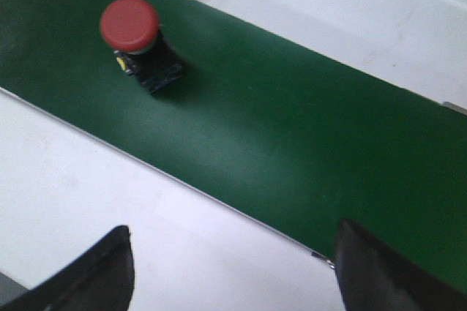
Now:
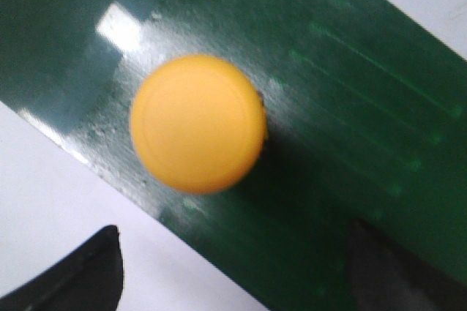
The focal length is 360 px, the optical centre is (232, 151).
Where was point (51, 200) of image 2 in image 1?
[127, 221]
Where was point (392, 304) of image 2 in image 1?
on the gripper
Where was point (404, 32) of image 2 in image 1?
[337, 64]
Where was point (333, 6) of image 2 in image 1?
[294, 57]
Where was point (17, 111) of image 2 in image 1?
[118, 145]
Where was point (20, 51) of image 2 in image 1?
[117, 111]
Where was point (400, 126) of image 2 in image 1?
[348, 113]
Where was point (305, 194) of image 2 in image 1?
[302, 162]
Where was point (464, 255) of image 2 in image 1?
[406, 181]
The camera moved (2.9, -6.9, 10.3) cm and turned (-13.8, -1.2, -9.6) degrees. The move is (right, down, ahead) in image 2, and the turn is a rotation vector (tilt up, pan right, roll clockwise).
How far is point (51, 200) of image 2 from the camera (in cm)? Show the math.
Match in image 1: (127, 221)
Lens distortion: small
Corrected for the turn = (127, 221) rotated by (13.8, 1.2, 9.6) degrees = (133, 116)
Disparity in y = 116 - 200 = -84 px
Pixels from centre = 116 - 151 = -35 px
Depth = (focal length * move down - pixels from centre * move ahead) / disparity = (360 * (-6.9) - (-35) * 10.3) / (-84) = (-2484 - (-360.5)) / (-84) = -2123.5 / (-84) = 25.3 cm
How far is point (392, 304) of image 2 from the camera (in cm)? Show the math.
Match in image 1: it moves with the camera, so can't triangulate
Estimated depth ~ 8.7 cm
